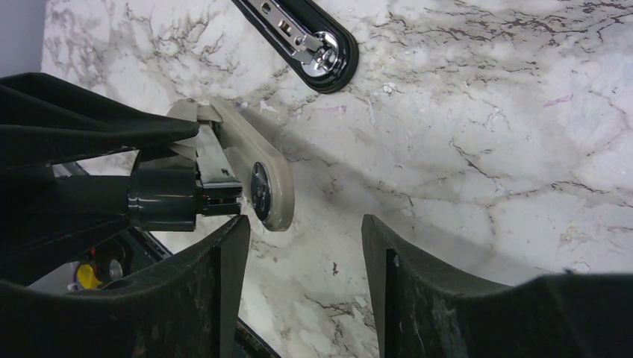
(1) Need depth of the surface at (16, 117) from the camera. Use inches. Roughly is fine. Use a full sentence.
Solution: The distance from the camera to the surface at (16, 117) is 5 inches.
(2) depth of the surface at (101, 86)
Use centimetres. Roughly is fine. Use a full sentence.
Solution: The surface at (101, 86) is at a depth of 40 centimetres.
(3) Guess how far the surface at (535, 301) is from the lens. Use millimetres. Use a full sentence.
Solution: In this image, the depth of the surface at (535, 301) is roughly 34 millimetres.
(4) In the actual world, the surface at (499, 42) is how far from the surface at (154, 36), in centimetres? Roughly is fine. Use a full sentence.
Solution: Going straight from the surface at (499, 42) to the surface at (154, 36) covers 31 centimetres.
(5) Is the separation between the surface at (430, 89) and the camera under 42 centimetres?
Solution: yes
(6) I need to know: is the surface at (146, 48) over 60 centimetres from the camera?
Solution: no
